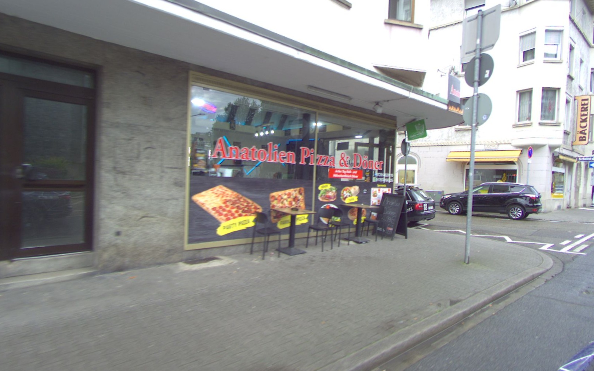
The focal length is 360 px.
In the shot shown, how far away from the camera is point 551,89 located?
2051cm

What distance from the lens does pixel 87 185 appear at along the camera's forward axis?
488cm

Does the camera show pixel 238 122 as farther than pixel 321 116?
Yes

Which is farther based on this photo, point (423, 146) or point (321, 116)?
point (423, 146)

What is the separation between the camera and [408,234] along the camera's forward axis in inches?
351

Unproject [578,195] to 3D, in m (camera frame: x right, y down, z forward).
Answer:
(19.58, 0.65, 26.49)

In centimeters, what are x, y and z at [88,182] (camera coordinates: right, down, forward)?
(-287, -4, 487)

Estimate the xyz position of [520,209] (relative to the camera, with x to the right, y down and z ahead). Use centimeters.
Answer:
(1029, 109, 1741)

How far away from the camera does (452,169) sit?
77.2 feet

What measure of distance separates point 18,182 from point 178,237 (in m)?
2.14

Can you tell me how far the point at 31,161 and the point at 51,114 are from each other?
24.5 inches

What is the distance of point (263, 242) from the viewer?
6.59 m

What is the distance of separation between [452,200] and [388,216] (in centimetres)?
1197

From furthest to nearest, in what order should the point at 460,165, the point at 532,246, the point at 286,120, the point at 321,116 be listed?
1. the point at 460,165
2. the point at 286,120
3. the point at 532,246
4. the point at 321,116

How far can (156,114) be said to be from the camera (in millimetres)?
5162

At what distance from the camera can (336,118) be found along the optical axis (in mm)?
8341

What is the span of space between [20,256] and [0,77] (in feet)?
6.87

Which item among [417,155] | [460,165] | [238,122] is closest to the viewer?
[238,122]

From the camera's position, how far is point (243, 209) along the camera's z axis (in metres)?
6.26

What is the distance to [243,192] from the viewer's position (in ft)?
20.5

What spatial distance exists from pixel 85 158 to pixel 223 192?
2.09 metres

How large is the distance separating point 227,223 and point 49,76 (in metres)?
3.20

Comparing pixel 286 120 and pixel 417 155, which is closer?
pixel 286 120
